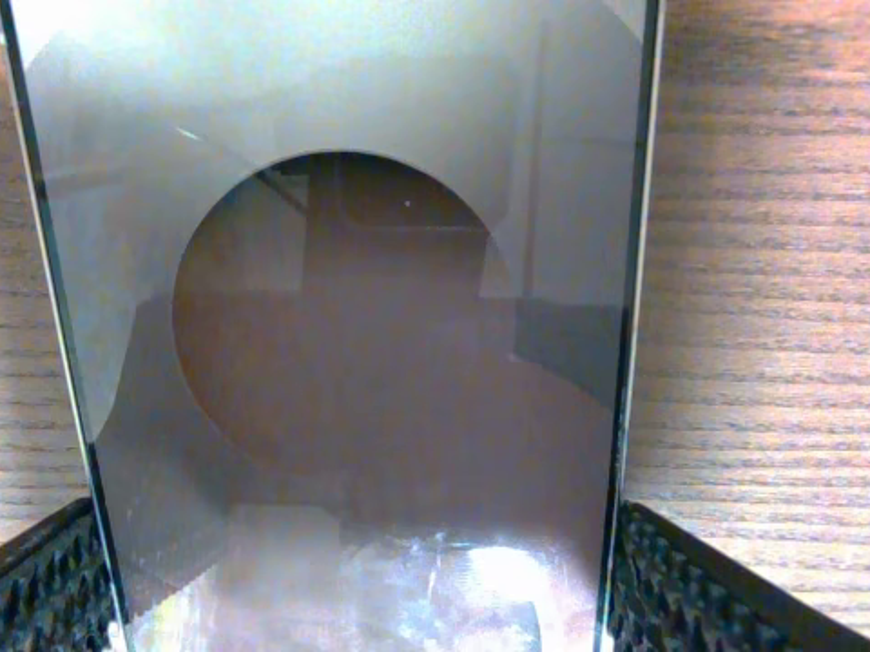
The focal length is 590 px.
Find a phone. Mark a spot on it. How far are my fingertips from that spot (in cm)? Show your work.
Where the fingertips would meet: at (367, 535), depth ~ 9.5 cm
Phone: at (338, 174), depth ~ 7.4 cm
Forward = object depth - fingertip depth = 7.4 - 9.5 = -2.1 cm
Right of the fingertips ~ -0.4 cm
Down from the fingertips ~ -5.3 cm
Total distance = sqrt(forward**2 + right**2 + down**2) = sqrt((-2.1)**2 + (-0.4)**2 + (-5.3)**2) = 5.7 cm
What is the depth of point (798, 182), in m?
0.08
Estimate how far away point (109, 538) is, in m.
0.09
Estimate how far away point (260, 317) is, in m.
0.08
